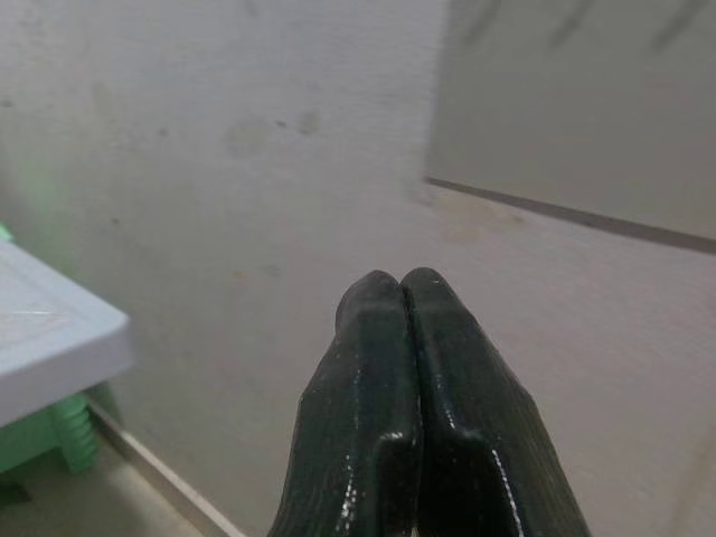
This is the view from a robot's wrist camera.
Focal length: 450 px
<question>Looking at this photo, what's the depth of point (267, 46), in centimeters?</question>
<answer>44.2 cm.</answer>
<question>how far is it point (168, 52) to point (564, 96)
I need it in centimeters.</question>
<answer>43.9 cm.</answer>
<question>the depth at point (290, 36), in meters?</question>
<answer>0.424 m.</answer>
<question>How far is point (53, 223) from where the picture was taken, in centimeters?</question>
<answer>93.4 cm.</answer>
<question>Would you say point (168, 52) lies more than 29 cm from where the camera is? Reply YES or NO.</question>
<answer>YES.</answer>
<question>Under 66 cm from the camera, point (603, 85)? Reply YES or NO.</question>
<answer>YES.</answer>
